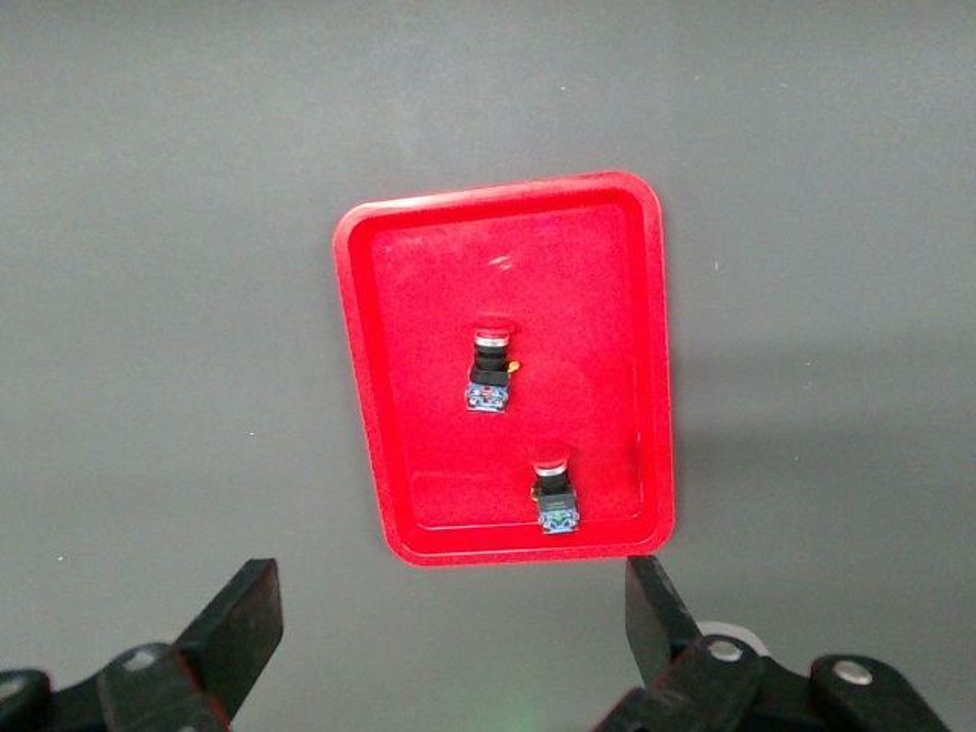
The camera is 50.8 cm above the table.
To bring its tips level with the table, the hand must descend 36.7 cm.
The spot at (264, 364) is 0.0 cm above the table.
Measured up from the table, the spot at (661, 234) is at 2.2 cm.
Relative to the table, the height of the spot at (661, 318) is 1.9 cm.
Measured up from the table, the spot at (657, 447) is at 2.0 cm.
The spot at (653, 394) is 1.9 cm above the table.
